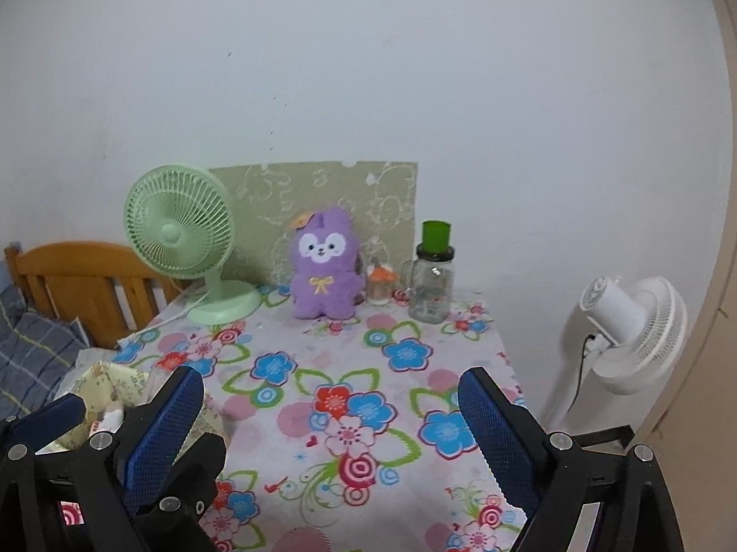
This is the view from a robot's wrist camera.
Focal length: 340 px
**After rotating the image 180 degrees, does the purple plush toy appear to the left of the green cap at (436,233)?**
no

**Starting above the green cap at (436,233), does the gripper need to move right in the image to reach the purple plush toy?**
no

